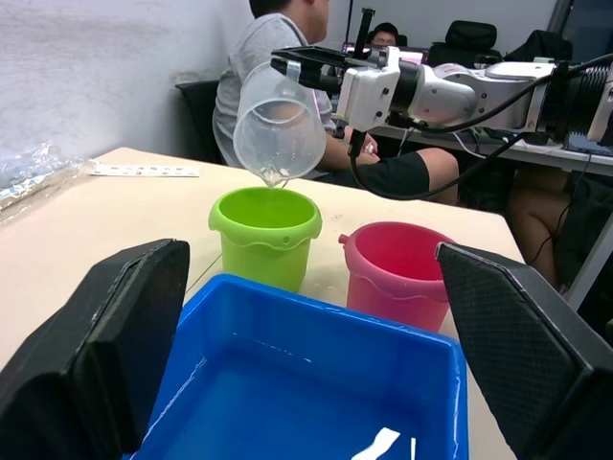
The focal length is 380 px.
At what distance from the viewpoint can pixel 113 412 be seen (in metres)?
0.06

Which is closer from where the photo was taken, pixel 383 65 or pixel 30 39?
pixel 383 65

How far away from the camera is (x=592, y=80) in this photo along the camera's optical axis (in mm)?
297

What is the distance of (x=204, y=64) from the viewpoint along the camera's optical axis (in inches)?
40.53

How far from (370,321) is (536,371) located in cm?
21.4

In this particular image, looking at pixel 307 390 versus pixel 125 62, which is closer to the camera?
pixel 307 390

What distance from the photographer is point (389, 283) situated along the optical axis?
30.6 centimetres

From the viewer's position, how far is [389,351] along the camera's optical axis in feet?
0.90

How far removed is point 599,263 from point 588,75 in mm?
1017

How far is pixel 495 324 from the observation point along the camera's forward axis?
7.5cm

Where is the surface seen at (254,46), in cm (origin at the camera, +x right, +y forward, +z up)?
(-11.0, 91.3, 44.6)

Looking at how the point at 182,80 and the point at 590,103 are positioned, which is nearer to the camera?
the point at 590,103

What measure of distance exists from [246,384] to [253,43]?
33.31 inches

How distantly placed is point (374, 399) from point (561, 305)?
0.26 m

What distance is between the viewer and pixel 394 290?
307 millimetres

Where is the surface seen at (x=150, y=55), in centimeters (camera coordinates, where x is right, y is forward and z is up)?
(-34.2, 86.0, 40.1)

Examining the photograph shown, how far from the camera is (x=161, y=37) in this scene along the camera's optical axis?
87.8cm

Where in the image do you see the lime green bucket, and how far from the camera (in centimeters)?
(265, 233), 36.0 centimeters

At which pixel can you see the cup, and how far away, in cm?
(280,126), 41.2 cm

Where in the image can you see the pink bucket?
(397,276)
